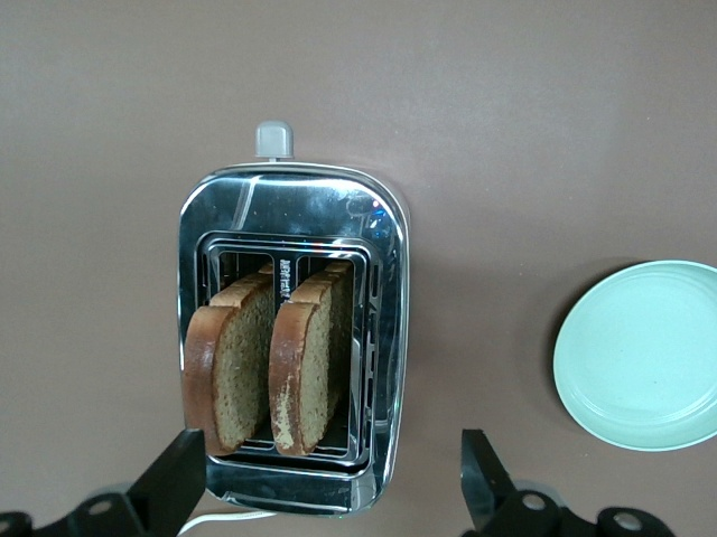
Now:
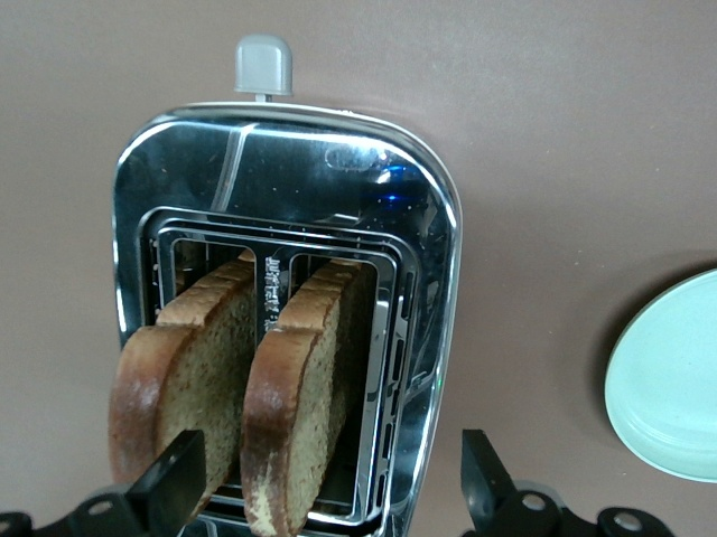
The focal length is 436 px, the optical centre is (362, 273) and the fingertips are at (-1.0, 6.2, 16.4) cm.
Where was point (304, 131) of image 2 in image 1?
[302, 178]
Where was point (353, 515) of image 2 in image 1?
[348, 454]
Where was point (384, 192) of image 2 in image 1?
[355, 212]
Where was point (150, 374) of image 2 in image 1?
[209, 333]
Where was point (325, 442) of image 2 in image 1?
[325, 398]
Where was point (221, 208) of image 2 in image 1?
[251, 229]
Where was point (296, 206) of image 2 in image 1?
[299, 224]
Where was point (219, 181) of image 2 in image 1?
[249, 211]
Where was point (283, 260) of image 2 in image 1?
[292, 260]
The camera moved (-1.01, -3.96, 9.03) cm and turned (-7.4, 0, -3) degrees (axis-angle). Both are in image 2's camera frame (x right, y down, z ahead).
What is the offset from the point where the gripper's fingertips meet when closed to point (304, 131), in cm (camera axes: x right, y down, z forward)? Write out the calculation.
Match in image 1: (302, 178)
Lens distortion: small
With the camera's turn undone = (302, 178) rotated by (7.4, 0, 3) degrees = (306, 114)
Parallax in y = 114 − 131 = -17 px
Pixels from centre = 114 − 273 = -159 px
Depth = (focal length × move down − pixels from centre × move ahead) ÷ parallax = (436 × (-3.96) − (-159) × 9.03) ÷ (-17) = (-1726.56 − (-1435.77)) ÷ (-17) = -290.79 ÷ (-17) = 17.1 cm
Right of the camera = (x − centre x) × depth ÷ focal length = (304 − 362) × 17.1 ÷ 436 = -2.3 cm
Down from the camera = (y − centre y) × depth ÷ focal length = (131 − 273) × 17.1 ÷ 436 = -5.6 cm
From the fingertips = (right, down, depth) − fingertips = (-2.3, -5.6, 17.1) − (-1.0, 6.2, 16.4) = (-1.3, -11.8, 0.7) cm
Between the fingers? no
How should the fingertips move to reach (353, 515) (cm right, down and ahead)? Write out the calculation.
Match in image 1: (348, 454)
Lens distortion: small
With the camera's turn undone = (348, 454) rotated by (7.4, 0, 3) degrees = (341, 390)
Parallax in y = 390 − 515 = -125 px
Pixels from centre = 390 − 273 = 117 px
Depth = (focal length × move down − pixels from centre × move ahead) ÷ parallax = (436 × (-3.96) − 117 × 9.03) ÷ (-125) = (-1726.56 − 1056.51) ÷ (-125) = -2783.07 ÷ (-125) = 22.3 cm
Right of the camera = (x − centre x) × depth ÷ focal length = (353 − 362) × 22.3 ÷ 436 = -0.5 cm
Down from the camera = (y − centre y) × depth ÷ focal length = (515 − 273) × 22.3 ÷ 436 = 12.4 cm
From the fingertips = (right, down, depth) − fingertips = (-0.5, 12.4, 22.3) − (-1.0, 6.2, 16.4) = (0.5, 6.2, 5.9) cm
Between the fingers? no
